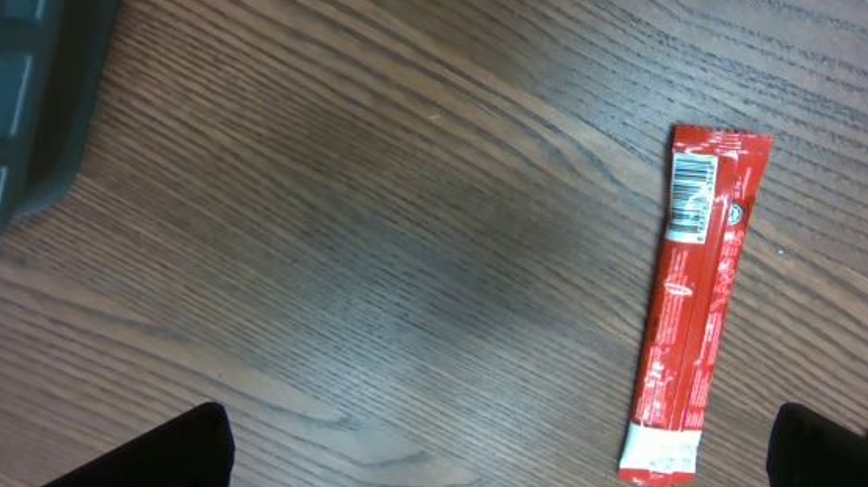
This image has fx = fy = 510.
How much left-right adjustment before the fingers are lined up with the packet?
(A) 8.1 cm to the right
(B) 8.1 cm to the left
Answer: A
